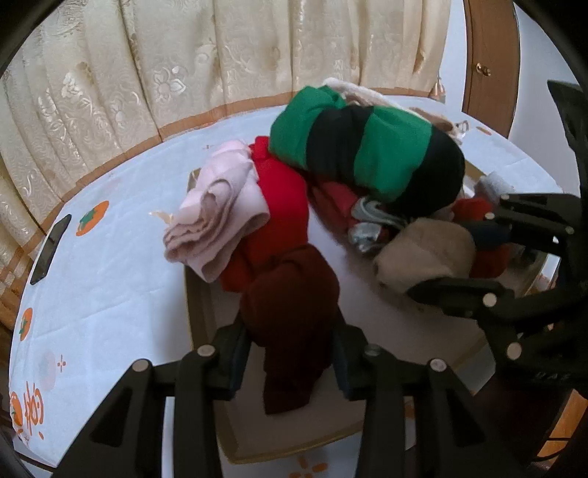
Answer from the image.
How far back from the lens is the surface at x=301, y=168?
Roughly 15.9 cm from the viewpoint.
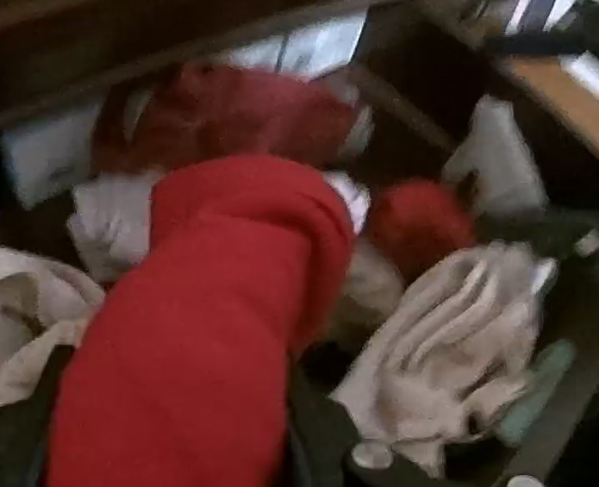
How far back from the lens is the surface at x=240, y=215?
Roughly 12.6 cm from the viewpoint.
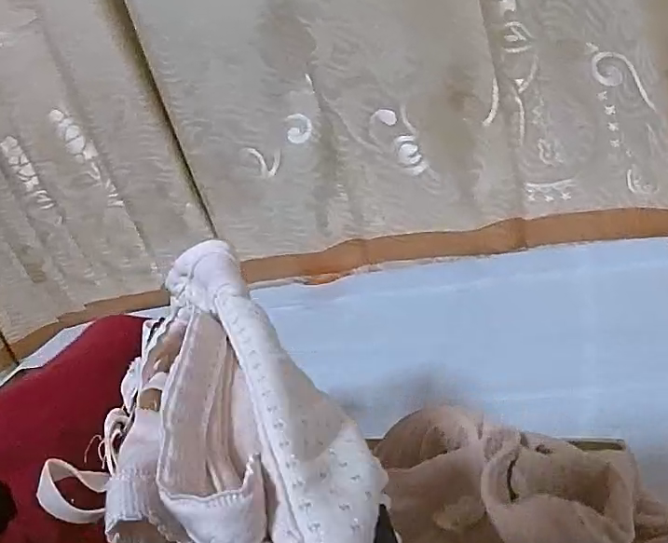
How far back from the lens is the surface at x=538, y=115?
Roughly 46.2 cm from the viewpoint.
